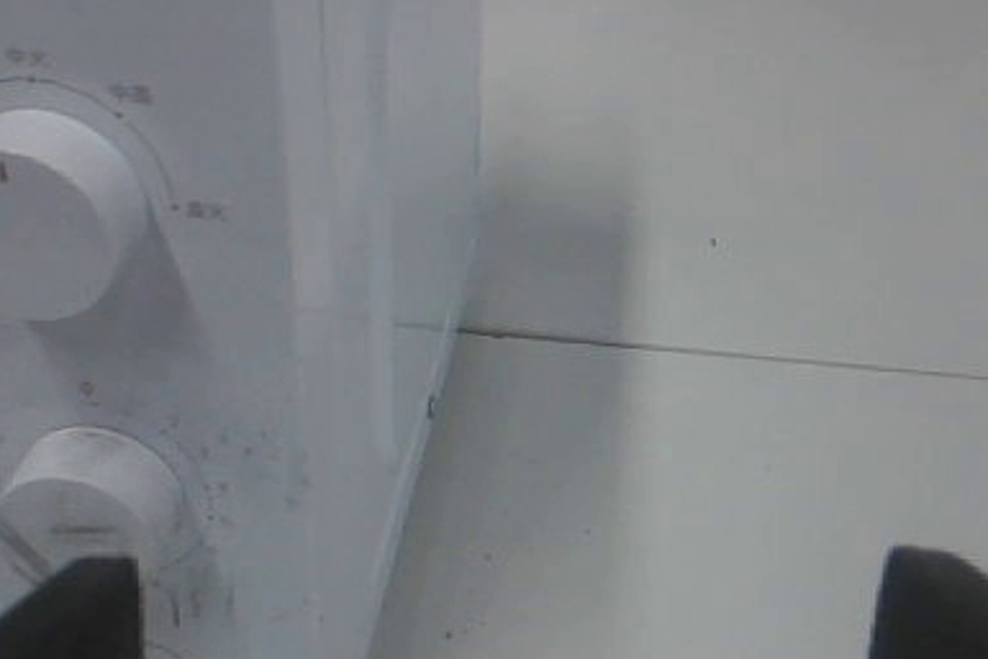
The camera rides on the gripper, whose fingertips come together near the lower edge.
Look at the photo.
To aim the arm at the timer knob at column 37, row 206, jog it 8 centimetres to the left and 0 centimetres up.
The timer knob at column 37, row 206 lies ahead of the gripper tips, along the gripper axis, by 13 centimetres.
